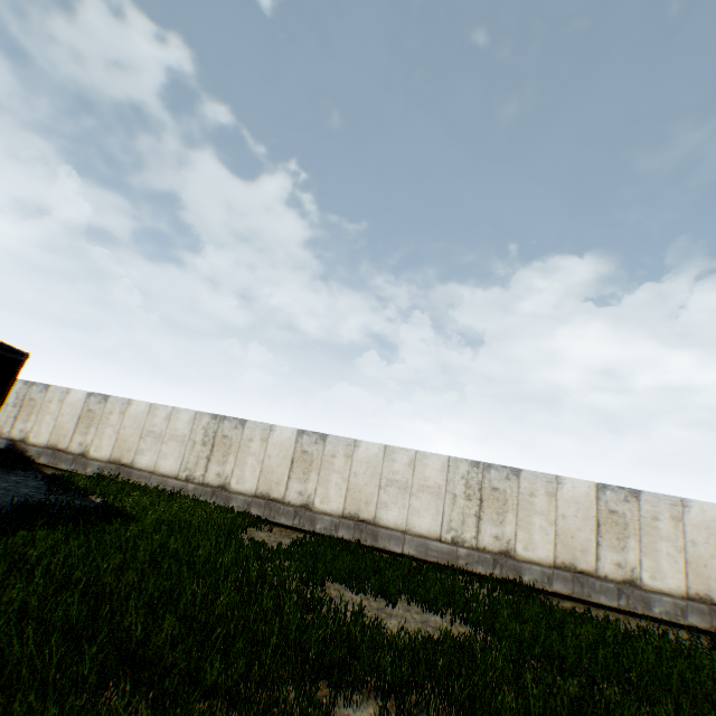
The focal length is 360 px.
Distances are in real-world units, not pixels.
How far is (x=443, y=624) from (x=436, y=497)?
594 cm

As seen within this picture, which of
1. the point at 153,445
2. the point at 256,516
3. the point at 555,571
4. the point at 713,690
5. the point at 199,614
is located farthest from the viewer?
the point at 153,445

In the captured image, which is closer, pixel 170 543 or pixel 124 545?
pixel 124 545

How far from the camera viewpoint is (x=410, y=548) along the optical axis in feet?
41.8

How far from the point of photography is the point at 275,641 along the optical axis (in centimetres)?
547

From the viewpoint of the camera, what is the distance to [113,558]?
24.9ft

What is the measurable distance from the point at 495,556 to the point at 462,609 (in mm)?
4596

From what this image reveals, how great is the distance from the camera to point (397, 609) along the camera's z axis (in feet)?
27.4

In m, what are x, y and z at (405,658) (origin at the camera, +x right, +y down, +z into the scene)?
(0.81, 5.11, 6.09)

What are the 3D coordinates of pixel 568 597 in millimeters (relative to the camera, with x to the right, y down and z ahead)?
(6931, 7887, 11766)

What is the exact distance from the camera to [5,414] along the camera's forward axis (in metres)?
18.0

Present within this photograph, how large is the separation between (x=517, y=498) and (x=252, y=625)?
10144 mm

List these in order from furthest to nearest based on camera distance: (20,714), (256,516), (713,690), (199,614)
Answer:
1. (256,516)
2. (713,690)
3. (199,614)
4. (20,714)

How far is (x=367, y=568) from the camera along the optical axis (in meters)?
9.98

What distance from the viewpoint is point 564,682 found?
600 centimetres

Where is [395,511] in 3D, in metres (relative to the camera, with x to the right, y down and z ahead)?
(1.38, 5.68, 13.22)

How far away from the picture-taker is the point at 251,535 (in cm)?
1209

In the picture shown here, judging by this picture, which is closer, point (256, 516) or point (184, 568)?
point (184, 568)

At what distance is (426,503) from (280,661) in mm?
8667

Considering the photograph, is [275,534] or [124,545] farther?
[275,534]

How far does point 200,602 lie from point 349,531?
8002 mm

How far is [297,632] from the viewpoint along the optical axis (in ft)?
17.7

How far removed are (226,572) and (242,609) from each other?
2007mm
